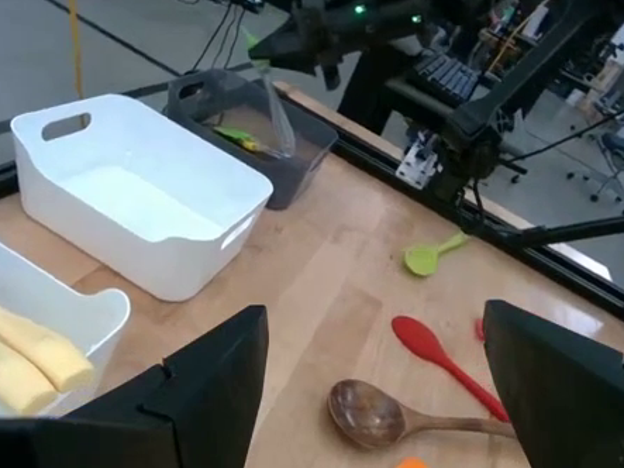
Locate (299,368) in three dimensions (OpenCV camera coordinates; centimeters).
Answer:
(-1.0, 11.5, 39.0)

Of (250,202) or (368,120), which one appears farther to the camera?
(368,120)

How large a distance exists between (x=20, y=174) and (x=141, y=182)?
0.423 feet

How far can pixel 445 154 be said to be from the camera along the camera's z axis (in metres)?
0.693

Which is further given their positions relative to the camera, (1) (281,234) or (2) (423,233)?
(2) (423,233)

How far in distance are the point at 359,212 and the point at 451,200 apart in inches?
7.22

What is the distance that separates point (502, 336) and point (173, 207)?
440 mm

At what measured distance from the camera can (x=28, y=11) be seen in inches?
111.72

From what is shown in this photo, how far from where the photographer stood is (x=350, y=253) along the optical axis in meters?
0.554

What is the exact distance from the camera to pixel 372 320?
1.551ft

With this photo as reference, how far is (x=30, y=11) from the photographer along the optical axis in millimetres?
2846

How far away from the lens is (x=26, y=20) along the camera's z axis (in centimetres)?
273.9

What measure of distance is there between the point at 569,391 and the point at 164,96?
110.70 inches

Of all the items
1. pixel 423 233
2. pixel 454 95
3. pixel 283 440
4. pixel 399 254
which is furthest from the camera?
pixel 454 95

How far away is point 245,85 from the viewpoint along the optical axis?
677 millimetres

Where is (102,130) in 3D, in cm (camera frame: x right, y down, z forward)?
(-21.1, -10.4, 46.6)

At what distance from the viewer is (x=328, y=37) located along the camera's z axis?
19.71 inches

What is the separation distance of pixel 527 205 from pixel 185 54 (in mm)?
2661

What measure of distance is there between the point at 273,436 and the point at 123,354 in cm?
12.7

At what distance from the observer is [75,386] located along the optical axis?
0.737ft

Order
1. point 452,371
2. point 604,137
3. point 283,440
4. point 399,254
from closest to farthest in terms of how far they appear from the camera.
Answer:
point 283,440, point 452,371, point 399,254, point 604,137

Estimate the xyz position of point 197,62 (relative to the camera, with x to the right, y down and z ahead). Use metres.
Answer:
(-0.791, -1.191, 3.207)

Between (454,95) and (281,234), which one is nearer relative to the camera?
(281,234)
